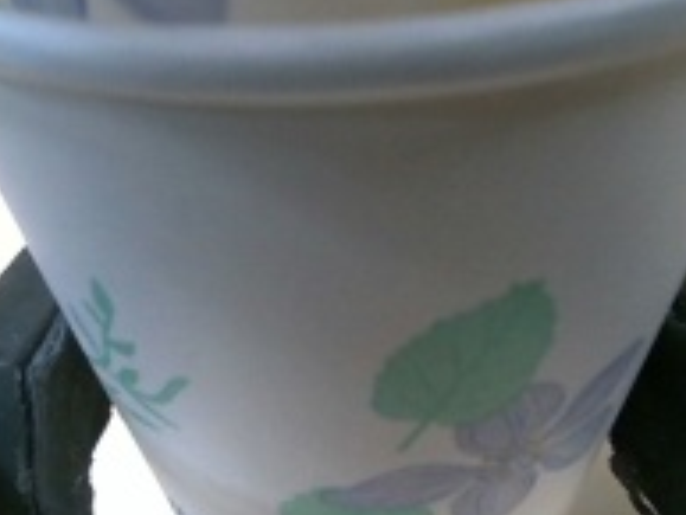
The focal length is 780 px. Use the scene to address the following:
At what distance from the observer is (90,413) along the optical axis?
0.262ft

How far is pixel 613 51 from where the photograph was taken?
3.7 cm

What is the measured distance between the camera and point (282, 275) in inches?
1.80

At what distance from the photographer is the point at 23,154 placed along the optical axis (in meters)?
0.044

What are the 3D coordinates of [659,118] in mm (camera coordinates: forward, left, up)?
(42, -17, 7)

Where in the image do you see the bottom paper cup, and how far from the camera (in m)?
(364, 321), 0.049 m

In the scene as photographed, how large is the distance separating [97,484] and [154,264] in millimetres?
123

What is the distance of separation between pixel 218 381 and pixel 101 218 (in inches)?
0.62

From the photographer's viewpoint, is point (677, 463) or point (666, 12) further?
point (677, 463)

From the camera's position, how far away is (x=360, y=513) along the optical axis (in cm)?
6.6

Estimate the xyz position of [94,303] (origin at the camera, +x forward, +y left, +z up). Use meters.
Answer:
(0.054, 0.018, -0.003)

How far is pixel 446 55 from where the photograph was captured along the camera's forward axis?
35mm

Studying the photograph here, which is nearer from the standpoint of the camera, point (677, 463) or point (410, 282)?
point (410, 282)

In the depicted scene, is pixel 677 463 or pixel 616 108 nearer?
pixel 616 108

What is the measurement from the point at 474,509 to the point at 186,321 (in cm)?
3.3

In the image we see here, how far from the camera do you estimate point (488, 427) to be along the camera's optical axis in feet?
0.197

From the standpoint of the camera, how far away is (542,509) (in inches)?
2.98
